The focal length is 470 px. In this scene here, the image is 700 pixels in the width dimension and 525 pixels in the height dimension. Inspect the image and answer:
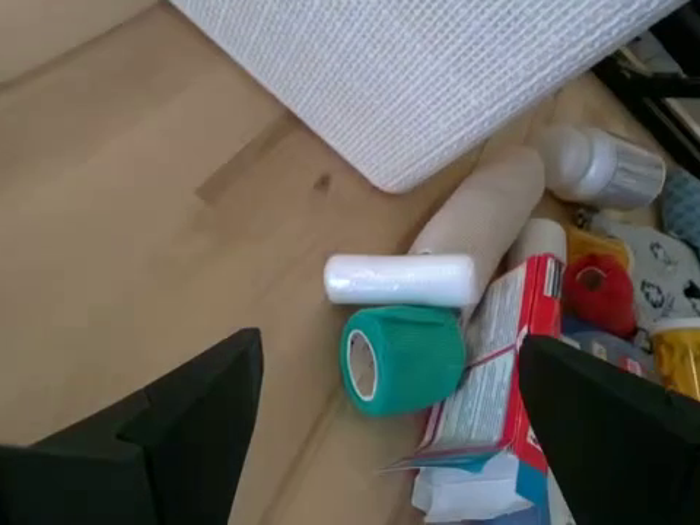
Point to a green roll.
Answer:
(404, 362)

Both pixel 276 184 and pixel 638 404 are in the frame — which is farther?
pixel 276 184

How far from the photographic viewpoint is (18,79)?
22.2 centimetres

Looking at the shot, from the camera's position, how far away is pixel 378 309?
0.23 m

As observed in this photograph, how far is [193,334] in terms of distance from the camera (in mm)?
215

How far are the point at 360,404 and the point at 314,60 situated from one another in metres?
0.19

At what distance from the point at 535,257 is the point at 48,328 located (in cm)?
22.5

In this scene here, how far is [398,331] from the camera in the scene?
22.1 centimetres

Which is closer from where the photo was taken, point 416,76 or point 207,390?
point 207,390

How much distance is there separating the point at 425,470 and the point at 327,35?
0.23 metres

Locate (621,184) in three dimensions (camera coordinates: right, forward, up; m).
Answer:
(0.232, 0.402, 0.066)

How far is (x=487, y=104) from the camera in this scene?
0.763ft

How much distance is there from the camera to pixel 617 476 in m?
0.07

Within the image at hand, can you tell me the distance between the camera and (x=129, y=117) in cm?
24.3

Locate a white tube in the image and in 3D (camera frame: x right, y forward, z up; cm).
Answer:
[398,277], at (2.4, 23.5, -0.8)

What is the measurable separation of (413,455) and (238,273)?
130 millimetres

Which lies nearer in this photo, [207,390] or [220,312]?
[207,390]

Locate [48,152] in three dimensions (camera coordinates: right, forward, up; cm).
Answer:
(-13.8, 21.5, 5.0)

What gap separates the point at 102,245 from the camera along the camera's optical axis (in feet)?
0.69
